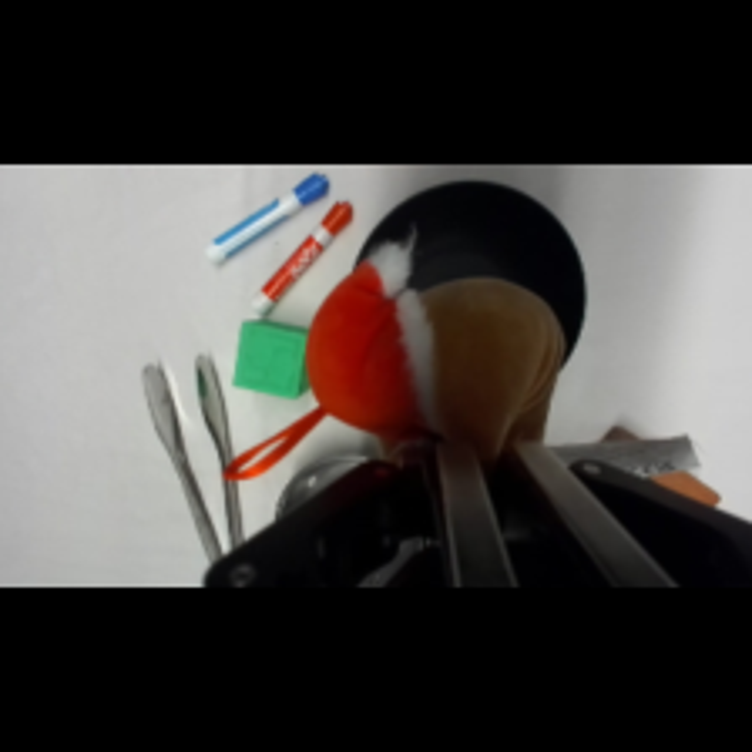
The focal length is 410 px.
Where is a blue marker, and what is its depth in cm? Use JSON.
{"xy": [270, 219], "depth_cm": 35.5}
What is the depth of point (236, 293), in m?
0.38
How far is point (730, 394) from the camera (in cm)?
36.1
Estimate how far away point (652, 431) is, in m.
0.37
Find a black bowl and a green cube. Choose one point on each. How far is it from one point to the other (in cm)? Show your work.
Black bowl: at (522, 253), depth ≈ 34.0 cm
Green cube: at (270, 357), depth ≈ 33.8 cm
Gap across the image ≈ 22.8 cm
Depth gap = 34.0 − 33.8 = 0.2 cm
Distance = √(gap across the image² + depth gap²) = √(22.8² + 0.2²) = 22.8 cm
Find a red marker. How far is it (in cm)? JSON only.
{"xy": [307, 256], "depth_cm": 35.8}
